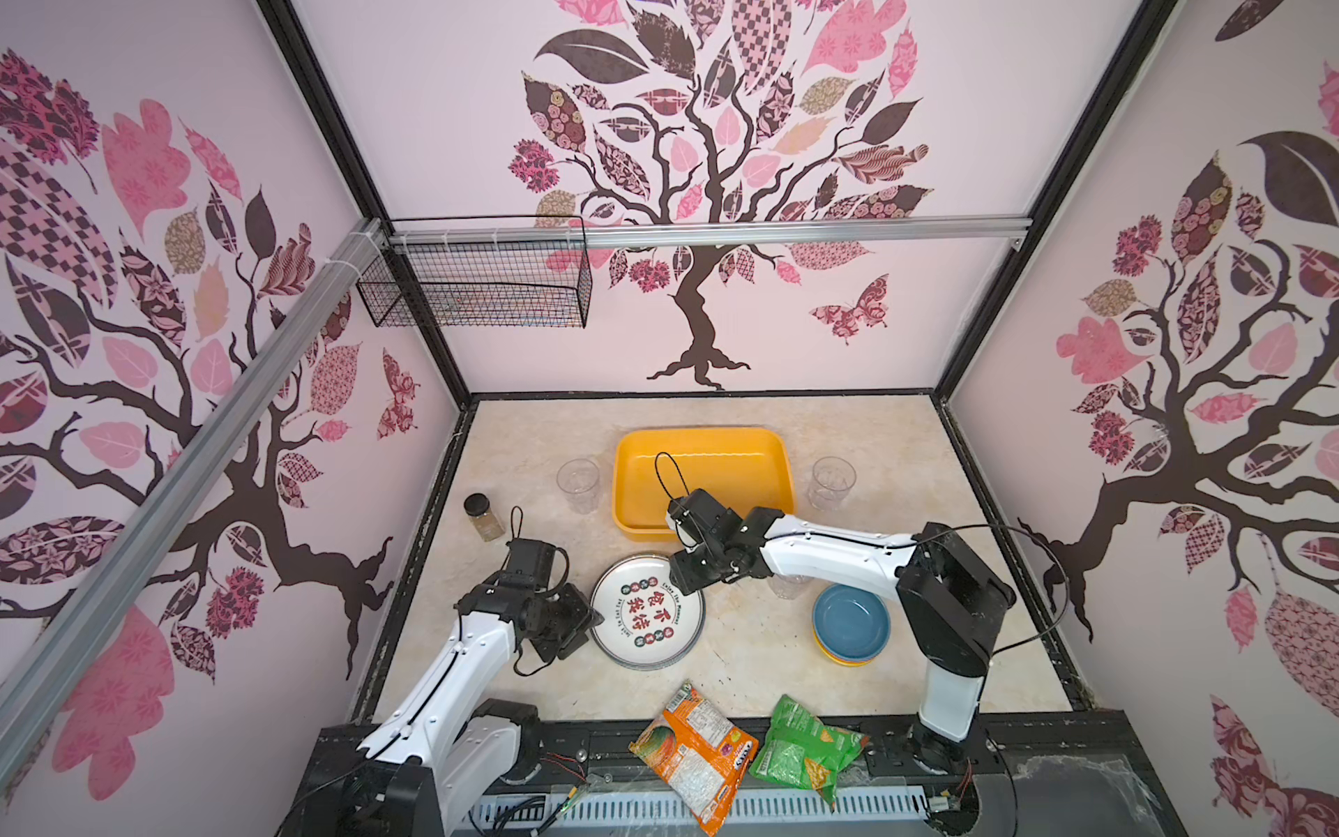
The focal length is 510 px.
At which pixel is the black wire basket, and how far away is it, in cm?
(547, 285), 81.7 cm
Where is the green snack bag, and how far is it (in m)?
(800, 750), 0.710 m
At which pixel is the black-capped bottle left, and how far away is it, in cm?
(487, 525), 94.0 cm
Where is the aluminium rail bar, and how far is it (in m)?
(357, 253), 0.825 m
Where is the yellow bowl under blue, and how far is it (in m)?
(843, 662), 0.791 m
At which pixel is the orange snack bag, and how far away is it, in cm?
(699, 752), 73.4 cm
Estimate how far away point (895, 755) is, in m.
0.749
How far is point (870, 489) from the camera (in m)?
1.063
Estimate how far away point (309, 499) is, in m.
0.766
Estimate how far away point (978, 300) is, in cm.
109.0
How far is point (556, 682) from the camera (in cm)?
83.7
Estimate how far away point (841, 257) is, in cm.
102.1
